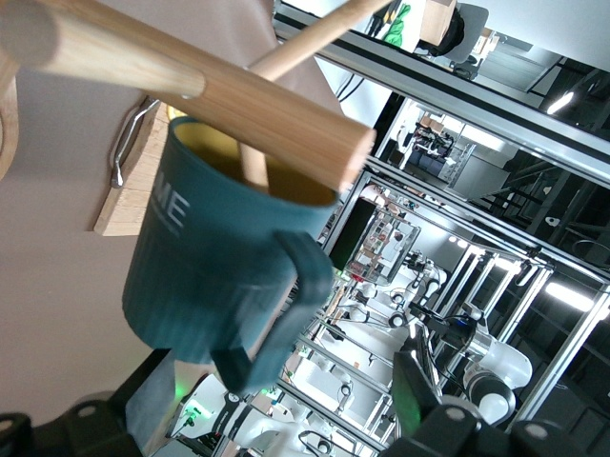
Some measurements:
Input: Please compare the spot at <39, 145> and the cup @ <210, 276> and say which is nearer to the camera. Tell me briefly.
Output: The cup @ <210, 276>, it seems.
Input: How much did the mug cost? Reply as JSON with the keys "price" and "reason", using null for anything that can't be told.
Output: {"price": null, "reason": "The photo doesn't show what the mug cost."}
Input: What distance separates the spot at <385, 72> from the camera? Tell me briefly.
Output: 20.2 in from the camera.
Input: how far away is the spot at <69, 222> from the spot at <92, 100>
Tell me briefly.
Output: Roughly 5.4 in.
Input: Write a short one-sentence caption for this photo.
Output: A mug hangs by a wooden rack in a robotics lab, seen from a gripper's camera.
Input: Tell me how far into the scene the post @ <238, 86> sits, measured from the camera. Tell me briefly.
Output: Estimated at 5.0 in.
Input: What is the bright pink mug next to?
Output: The mug is dark teal, not pink; it's next to a wooden rack.
